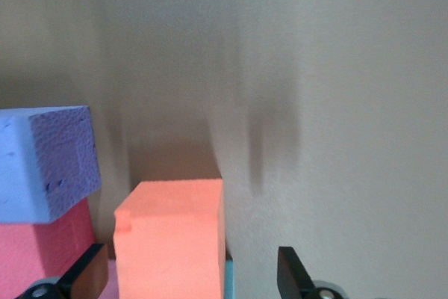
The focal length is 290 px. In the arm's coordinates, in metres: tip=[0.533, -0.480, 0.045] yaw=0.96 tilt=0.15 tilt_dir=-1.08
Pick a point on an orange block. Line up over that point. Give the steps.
Orange block: at (171, 258)
Where the gripper would land: (193, 261)
Offset right in the image ≈ -0.009 m
Offset up in the image ≈ 0.011 m
Image right, in the arm's axes = (cos(yaw), sin(yaw)) = (cos(0.96), sin(0.96)) = (0.574, 0.819)
Image up, in the arm's axes = (-sin(yaw), cos(yaw)) = (-0.819, 0.574)
Move = offset right × image right + offset up × image up = -0.009 × (0.574, 0.819) + 0.011 × (-0.819, 0.574) = (-0.014, -0.001) m
New position = tip + move = (0.533, -0.480) + (-0.014, -0.001) = (0.519, -0.481) m
Length of the move = √((-0.014)² + (-0.001)²) = 0.014 m
Lined up before the move (within 0.02 m)? 0.014 < 0.02, so yes
